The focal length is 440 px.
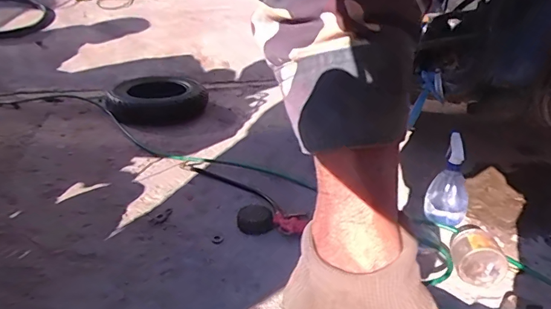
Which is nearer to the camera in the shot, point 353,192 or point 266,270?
point 353,192

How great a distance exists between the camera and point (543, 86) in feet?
2.986

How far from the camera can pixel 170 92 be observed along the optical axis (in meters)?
1.484

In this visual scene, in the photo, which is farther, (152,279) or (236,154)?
(236,154)

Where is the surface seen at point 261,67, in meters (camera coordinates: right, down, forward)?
(-0.058, -0.374, 1.890)

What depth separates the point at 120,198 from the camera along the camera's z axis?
1.000m

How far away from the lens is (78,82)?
5.521 feet

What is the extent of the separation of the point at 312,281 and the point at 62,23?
222.5cm

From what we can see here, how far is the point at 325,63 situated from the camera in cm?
23.7

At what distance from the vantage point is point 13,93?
1.540 metres

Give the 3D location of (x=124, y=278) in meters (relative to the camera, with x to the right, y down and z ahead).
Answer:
(-0.263, 0.216, 0.767)

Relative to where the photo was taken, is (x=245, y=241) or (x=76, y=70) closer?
(x=245, y=241)

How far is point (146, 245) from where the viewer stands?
0.860 m

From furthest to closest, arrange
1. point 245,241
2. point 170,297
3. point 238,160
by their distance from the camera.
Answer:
point 238,160 > point 245,241 > point 170,297

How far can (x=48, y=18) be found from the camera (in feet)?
6.867

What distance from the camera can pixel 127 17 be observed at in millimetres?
2270

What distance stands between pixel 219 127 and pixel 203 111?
0.137 meters

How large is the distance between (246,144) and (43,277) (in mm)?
692

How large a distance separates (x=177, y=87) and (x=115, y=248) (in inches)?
31.79

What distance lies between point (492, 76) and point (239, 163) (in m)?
0.654

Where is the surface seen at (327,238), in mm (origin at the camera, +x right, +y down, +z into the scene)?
(29, 47, 246)

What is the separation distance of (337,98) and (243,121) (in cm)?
123.3

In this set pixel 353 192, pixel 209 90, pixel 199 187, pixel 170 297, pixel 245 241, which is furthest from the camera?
pixel 209 90
